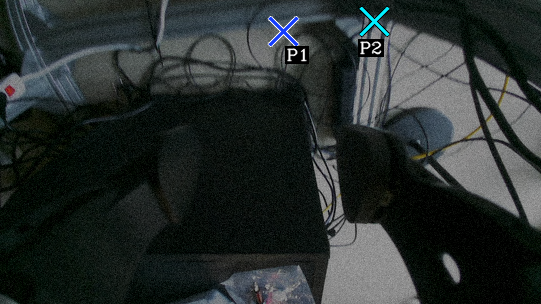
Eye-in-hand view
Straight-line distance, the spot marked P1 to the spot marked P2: 208 mm.
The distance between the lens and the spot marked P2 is 515 mm.
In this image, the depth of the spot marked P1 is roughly 561 mm.
